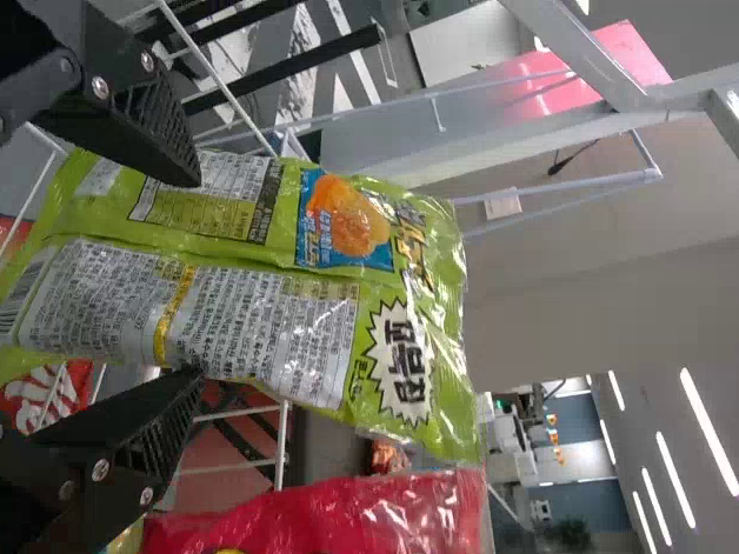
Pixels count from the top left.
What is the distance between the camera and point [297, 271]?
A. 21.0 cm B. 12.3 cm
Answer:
A. 21.0 cm
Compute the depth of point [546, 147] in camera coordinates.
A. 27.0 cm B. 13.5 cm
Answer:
A. 27.0 cm
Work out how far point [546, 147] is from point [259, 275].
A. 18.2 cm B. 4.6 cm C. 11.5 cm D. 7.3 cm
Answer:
A. 18.2 cm
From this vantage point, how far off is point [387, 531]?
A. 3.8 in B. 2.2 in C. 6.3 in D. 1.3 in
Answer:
C. 6.3 in
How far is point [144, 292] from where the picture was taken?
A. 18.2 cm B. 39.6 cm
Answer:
A. 18.2 cm
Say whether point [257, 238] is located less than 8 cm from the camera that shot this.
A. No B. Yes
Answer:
A. No
